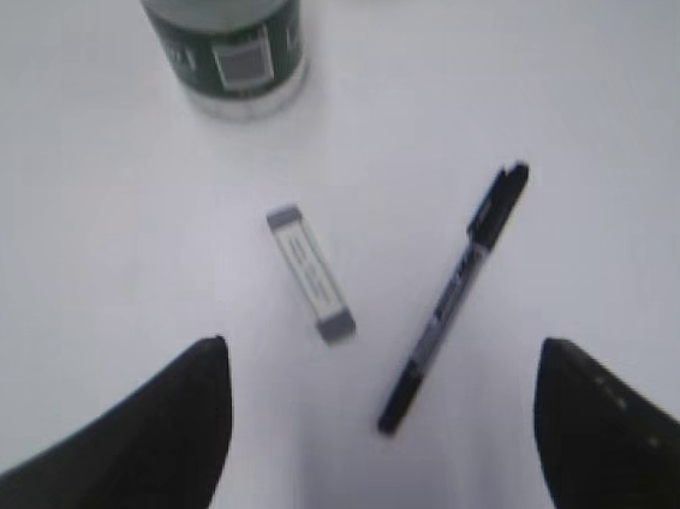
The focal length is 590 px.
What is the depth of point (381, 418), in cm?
24.4
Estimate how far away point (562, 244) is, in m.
0.271
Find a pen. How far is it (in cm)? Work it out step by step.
Pixel: (490, 219)
Endpoints: (380, 431), (518, 163)
Size in the image = √((518 - 380)² + (431 - 163)²) = 301 px
True size ≈ 13.2 cm
Distance = focal length · true size / size in the image = 590 · 13.2 / 301 = 25.9 cm
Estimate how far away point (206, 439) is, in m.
0.105
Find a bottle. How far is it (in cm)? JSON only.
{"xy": [222, 12], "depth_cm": 19.8}
